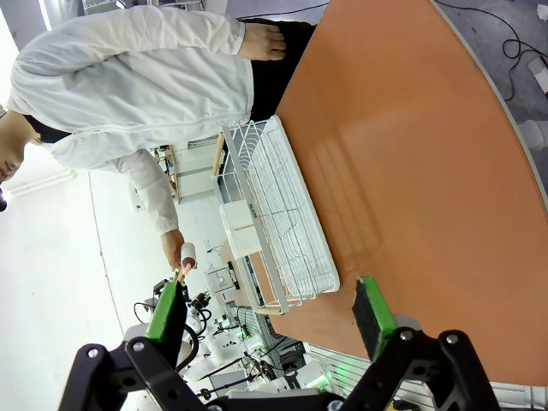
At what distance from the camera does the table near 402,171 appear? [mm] 399
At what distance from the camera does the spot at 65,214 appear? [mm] 4267
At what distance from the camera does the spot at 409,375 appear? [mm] 91
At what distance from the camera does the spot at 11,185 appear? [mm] 3759
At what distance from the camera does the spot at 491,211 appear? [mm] 276
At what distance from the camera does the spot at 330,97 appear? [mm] 512
